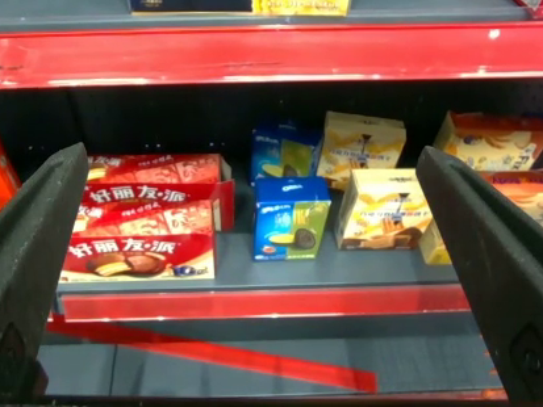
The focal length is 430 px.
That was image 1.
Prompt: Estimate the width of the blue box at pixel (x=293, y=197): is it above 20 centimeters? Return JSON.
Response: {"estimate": false}

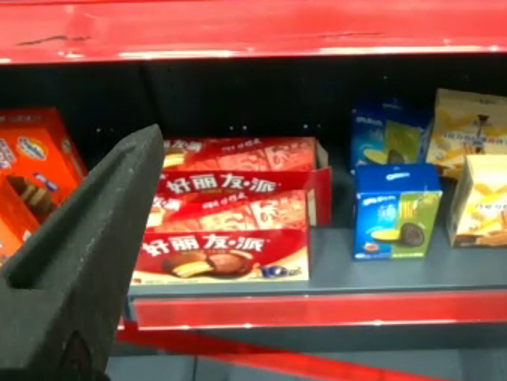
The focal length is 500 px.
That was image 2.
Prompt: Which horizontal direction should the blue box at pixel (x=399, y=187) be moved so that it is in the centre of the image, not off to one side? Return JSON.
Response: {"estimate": "left"}

